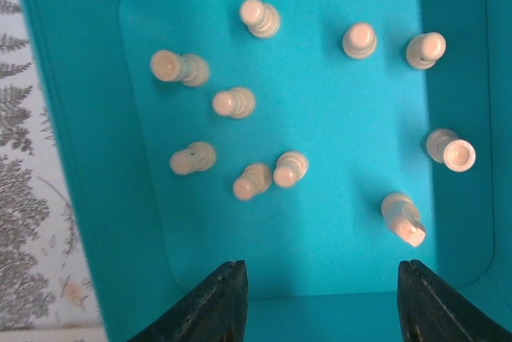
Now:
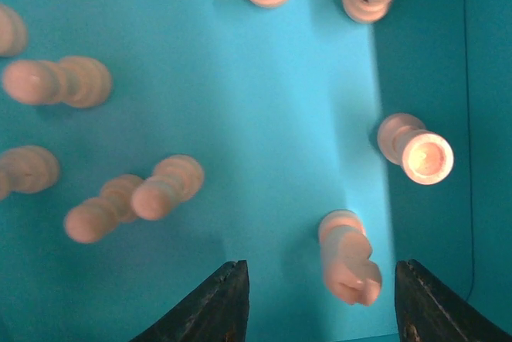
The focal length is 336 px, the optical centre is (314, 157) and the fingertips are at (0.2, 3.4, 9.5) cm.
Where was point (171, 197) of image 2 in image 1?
[296, 174]
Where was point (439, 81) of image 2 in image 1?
[470, 107]
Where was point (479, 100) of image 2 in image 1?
[498, 120]
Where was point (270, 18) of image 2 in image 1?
[359, 65]
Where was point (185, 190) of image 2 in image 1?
[300, 172]
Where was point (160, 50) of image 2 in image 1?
[287, 84]
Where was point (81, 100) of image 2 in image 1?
[240, 114]
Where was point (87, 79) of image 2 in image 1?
[244, 101]
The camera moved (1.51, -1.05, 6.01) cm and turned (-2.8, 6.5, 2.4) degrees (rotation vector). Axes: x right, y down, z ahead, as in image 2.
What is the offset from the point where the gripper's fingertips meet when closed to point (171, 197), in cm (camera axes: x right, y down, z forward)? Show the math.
In image 1: (296, 174)
Lens distortion: small
Without the rotation = (296, 174) rotated by (2.8, -6.5, -2.4) degrees = (258, 159)
Disparity in x = 258 - 171 = 87 px
Pixels from centre = 258 - 314 = -56 px
Depth = (focal length * move right - pixels from centre * move ahead) / disparity = (336 * 1.51 - (-56) * 6.01) / 87 = (507.36 - (-336.56)) / 87 = 843.92 / 87 = 9.7 cm
Right of the camera = (x - centre x) * depth / focal length = (171 - 314) * 9.7 / 336 = -4.1 cm
Down from the camera = (y - centre y) * depth / focal length = (197 - 157) * 9.7 / 336 = 1.2 cm
From the fingertips = (right, down, depth) - fingertips = (-4.1, 1.2, 9.7) - (0.2, 3.4, 9.5) = (-4.3, -2.2, 0.2) cm
Is that point where the fingertips would close? no
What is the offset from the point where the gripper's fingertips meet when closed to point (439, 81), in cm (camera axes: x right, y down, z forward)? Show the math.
In image 1: (470, 107)
Lens distortion: small
Without the rotation = (470, 107) rotated by (2.8, -6.5, -2.4) degrees = (424, 87)
Disparity in x = 424 - 439 = -15 px
Pixels from centre = 424 - 314 = 110 px
Depth = (focal length * move right - pixels from centre * move ahead) / disparity = (336 * 1.51 - 110 * 6.01) / (-15) = (507.36 - 661.1) / (-15) = -153.74 / (-15) = 10.2 cm
Right of the camera = (x - centre x) * depth / focal length = (439 - 314) * 10.2 / 336 = 3.8 cm
Down from the camera = (y - centre y) * depth / focal length = (81 - 157) * 10.2 / 336 = -2.3 cm
From the fingertips = (right, down, depth) - fingertips = (3.8, -2.3, 10.2) - (0.2, 3.4, 9.5) = (3.6, -5.7, 0.7) cm
Is that point where the fingertips would close? no
